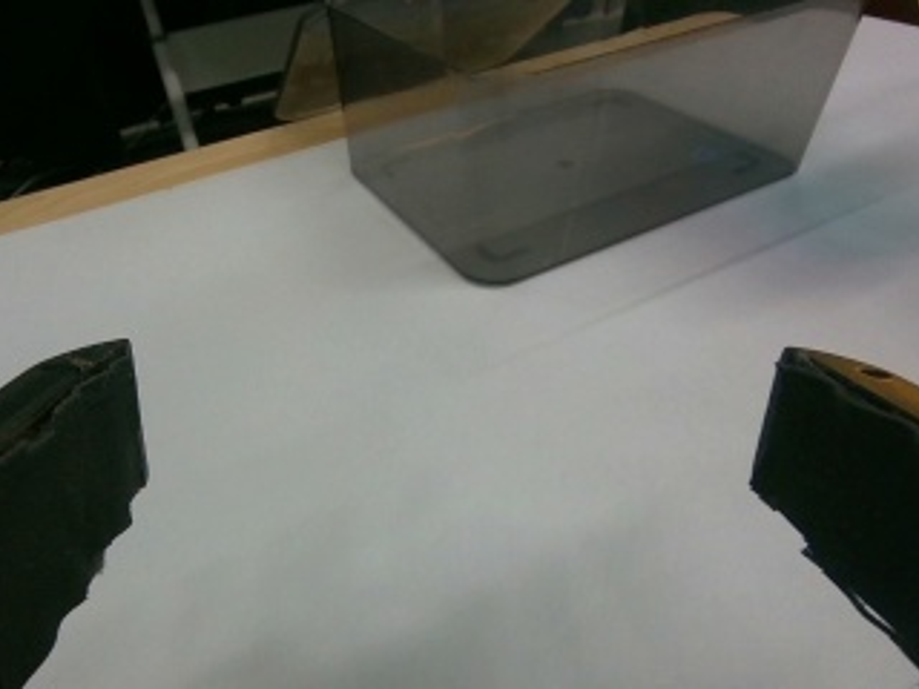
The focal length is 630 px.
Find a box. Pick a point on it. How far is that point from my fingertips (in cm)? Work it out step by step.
Where the fingertips would meet: pixel (444, 386), depth ≈ 11.4 cm
Box: pixel (561, 122), depth ≈ 25.3 cm
Forward = object depth - fingertip depth = 25.3 - 11.4 = 13.9 cm
Right of the fingertips ≈ 6.0 cm
Down from the fingertips ≈ -9.8 cm
Straight-line distance = sqrt(forward^2 + right^2 + down^2) = sqrt(13.9^2 + 6.0^2 + (-9.8)^2) = 18.0 cm
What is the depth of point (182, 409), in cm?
25.6
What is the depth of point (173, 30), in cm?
154.8
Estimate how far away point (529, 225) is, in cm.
28.2
